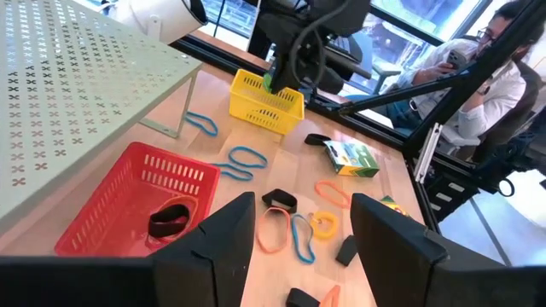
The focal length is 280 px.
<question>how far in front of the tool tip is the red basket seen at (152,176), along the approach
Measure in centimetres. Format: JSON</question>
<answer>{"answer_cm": 23.2}</answer>
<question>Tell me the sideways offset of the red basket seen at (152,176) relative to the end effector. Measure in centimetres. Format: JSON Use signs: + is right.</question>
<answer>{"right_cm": -17.2}</answer>
